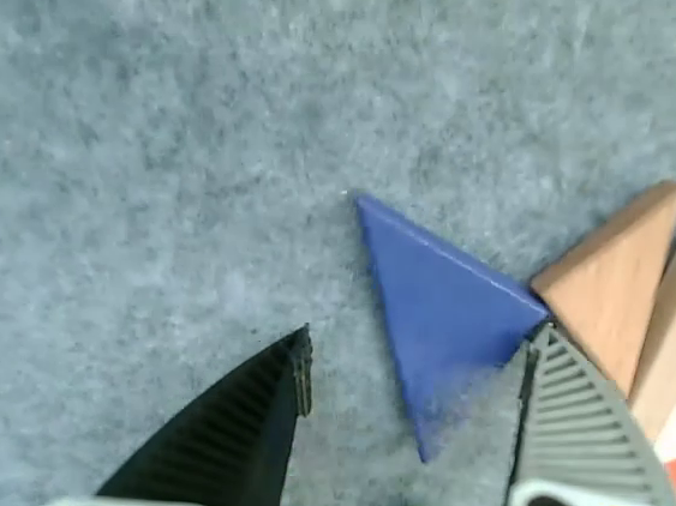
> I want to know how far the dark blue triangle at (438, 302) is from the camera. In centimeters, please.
12 cm
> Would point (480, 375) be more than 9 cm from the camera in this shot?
yes
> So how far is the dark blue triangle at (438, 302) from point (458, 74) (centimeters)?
5 cm
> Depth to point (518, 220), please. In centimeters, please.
12 cm
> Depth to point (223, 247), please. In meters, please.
0.12 m
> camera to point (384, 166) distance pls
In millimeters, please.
115 mm
